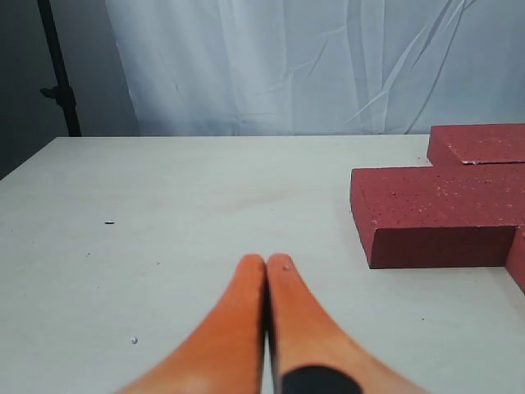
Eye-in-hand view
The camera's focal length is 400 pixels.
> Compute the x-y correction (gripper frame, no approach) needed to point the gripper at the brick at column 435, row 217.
right: 162 millimeters, down: 96 millimeters
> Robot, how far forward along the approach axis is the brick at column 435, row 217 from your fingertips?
245 millimeters
